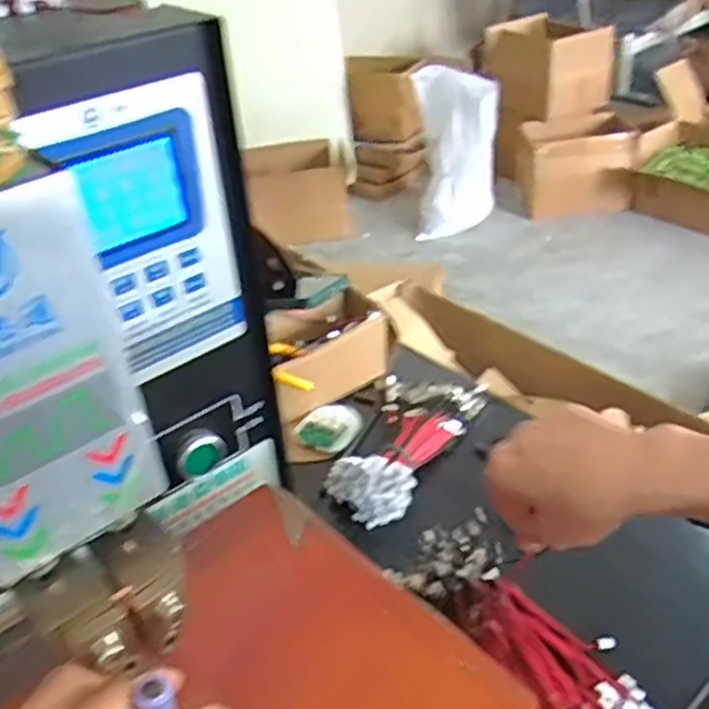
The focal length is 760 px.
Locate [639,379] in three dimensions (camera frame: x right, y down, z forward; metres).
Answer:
(0.841, 0.073, 2.232)

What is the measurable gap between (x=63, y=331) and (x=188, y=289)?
0.595 feet

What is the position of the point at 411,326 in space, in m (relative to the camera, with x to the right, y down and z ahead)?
(0.108, -0.054, 1.437)

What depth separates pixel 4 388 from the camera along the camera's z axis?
0.749 ft

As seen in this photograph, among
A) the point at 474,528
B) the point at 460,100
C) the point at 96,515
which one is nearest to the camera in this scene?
the point at 96,515

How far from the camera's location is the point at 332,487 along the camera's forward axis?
1.962ft

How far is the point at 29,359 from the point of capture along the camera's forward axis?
0.755 ft

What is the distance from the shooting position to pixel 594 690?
0.451 m

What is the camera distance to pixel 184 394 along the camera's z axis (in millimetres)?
451

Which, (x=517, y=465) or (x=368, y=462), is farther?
(x=368, y=462)

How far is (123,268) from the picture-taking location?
38.3cm

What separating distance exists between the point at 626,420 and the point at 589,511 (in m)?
0.764

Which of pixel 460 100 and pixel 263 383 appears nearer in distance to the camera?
pixel 263 383

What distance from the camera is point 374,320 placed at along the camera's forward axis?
0.694 metres

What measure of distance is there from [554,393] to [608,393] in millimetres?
121

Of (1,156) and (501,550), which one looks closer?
(1,156)

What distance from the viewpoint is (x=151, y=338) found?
40.6 centimetres

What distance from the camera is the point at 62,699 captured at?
0.292m

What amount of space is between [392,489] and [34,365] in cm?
37.7

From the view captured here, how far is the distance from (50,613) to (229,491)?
0.234 metres

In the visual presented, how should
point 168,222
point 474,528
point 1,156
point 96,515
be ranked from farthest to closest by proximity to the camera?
point 474,528, point 168,222, point 96,515, point 1,156

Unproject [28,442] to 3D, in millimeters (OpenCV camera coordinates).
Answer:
(-104, 28, 242)

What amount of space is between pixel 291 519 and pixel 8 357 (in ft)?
0.783
